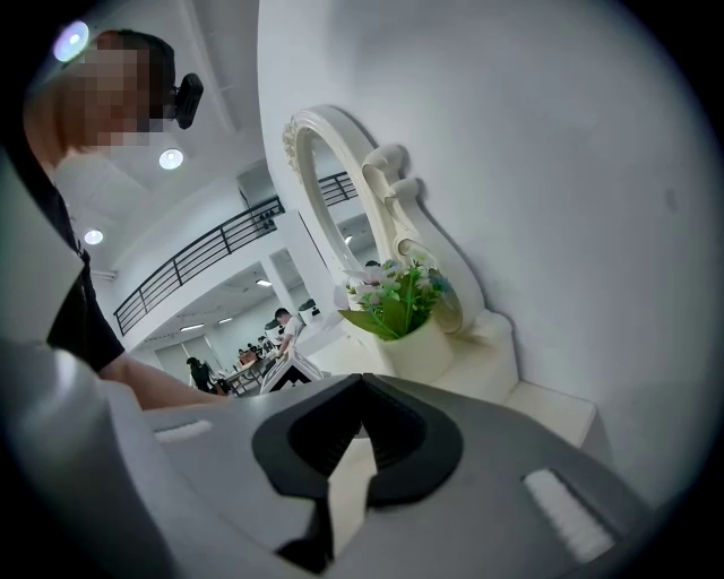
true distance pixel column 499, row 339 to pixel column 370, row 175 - 12 inches
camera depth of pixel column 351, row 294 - 8 inches
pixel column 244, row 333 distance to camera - 185 inches
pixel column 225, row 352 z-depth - 176 inches
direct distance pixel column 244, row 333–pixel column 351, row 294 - 234 inches
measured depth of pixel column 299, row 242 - 61 inches
